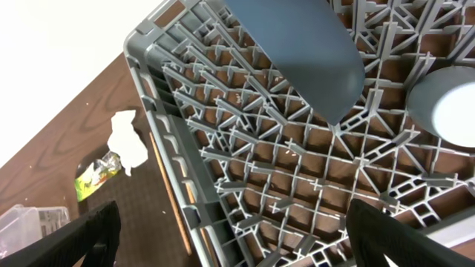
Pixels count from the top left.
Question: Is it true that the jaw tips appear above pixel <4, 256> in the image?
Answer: Yes.

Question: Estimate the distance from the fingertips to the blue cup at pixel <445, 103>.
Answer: About 22.4 cm.

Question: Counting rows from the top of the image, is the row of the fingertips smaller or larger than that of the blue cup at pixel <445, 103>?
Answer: Larger.

